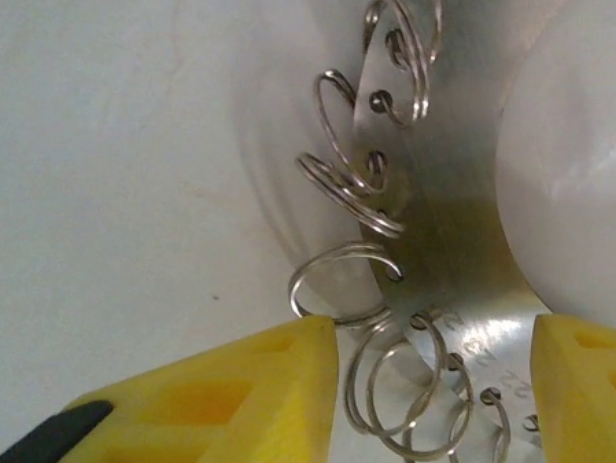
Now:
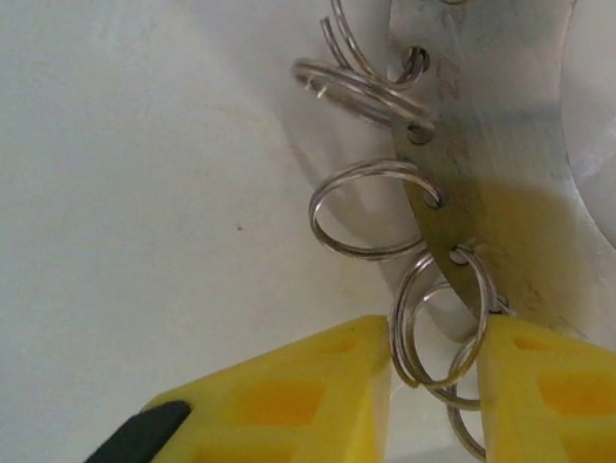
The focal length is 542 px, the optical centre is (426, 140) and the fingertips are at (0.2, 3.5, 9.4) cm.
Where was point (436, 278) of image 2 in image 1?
[394, 339]
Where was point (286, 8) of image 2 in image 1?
[258, 118]
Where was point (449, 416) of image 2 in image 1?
out of view
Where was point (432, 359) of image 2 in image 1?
[391, 410]
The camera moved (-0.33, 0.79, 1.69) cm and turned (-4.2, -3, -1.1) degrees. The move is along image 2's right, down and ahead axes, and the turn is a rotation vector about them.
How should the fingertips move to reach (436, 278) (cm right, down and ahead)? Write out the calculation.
Match in image 1: (394, 339)
Lens distortion: small
With the camera's turn undone = (394, 339) rotated by (4.2, 3, 1.1) degrees = (420, 294)
Parallax in x = 420 - 436 = -16 px
Pixels from centre = 420 - 426 = -6 px
Depth = (focal length × move right - pixels from centre × move ahead) / parallax = (542 × (-0.33) - (-6) × 1.69) / (-16) = (-178.86 - (-10.14)) / (-16) = -168.72 / (-16) = 10.5 cm
Right of the camera = (x - centre x) × depth / focal length = (436 - 426) × 10.5 / 542 = 0.2 cm
Down from the camera = (y - centre y) × depth / focal length = (278 - 140) × 10.5 / 542 = 2.7 cm
From the fingertips = (right, down, depth) - fingertips = (0.2, 2.7, 10.5) - (0.2, 3.5, 9.4) = (0.0, -0.8, 1.1) cm
Between the fingers? maybe
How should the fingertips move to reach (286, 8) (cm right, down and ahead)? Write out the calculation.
Match in image 1: (258, 118)
Lens distortion: small
With the camera's turn undone = (258, 118) rotated by (4.2, 3, 1.1) degrees = (289, 76)
Parallax in y = 76 - 8 = 68 px
Pixels from centre = 76 - 140 = -64 px
Depth = (focal length × move down - pixels from centre × move ahead) / parallax = (542 × 0.79 - (-64) × 1.69) / 68 = (428.18 - (-108.16)) / 68 = 536.34 / 68 = 7.9 cm
Right of the camera = (x - centre x) × depth / focal length = (286 - 426) × 7.9 / 542 = -2.0 cm
Down from the camera = (y - centre y) × depth / focal length = (8 - 140) × 7.9 / 542 = -1.9 cm
From the fingertips = (right, down, depth) - fingertips = (-2.0, -1.9, 7.9) - (0.2, 3.5, 9.4) = (-2.2, -5.4, -1.5) cm
Between the fingers? no
